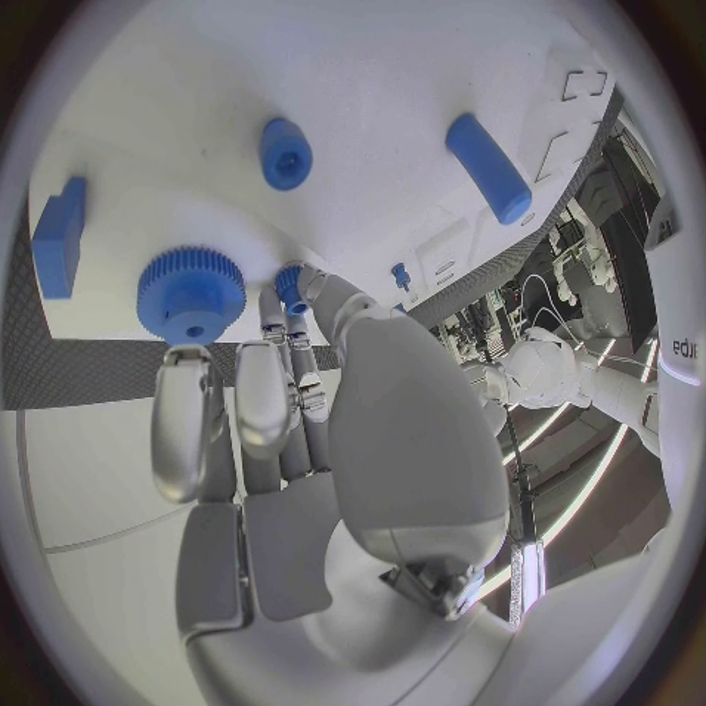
[INFO] distance from the spot at (182, 303) to the blue gear at (191, 293): 5 millimetres.
[INFO] distance from the spot at (207, 240) to the spot at (434, 158): 100 millimetres.
[INFO] distance from the spot at (231, 273) to the spot at (228, 263): 4 millimetres.
